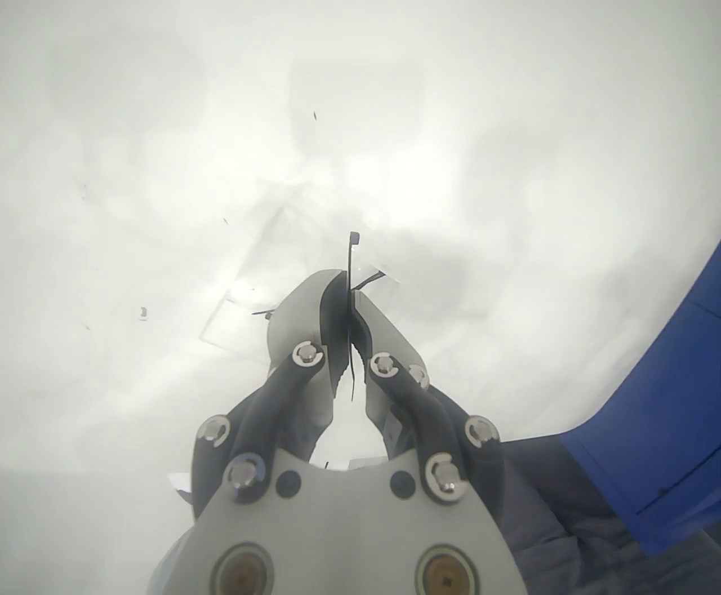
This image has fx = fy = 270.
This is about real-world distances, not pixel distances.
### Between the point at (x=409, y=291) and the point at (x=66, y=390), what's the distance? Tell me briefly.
Around 11.3 in, point to point.

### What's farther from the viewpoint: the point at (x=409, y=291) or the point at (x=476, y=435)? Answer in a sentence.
The point at (x=409, y=291) is the farther one.

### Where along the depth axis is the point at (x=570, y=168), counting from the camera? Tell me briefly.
About 6.9 in from the camera.

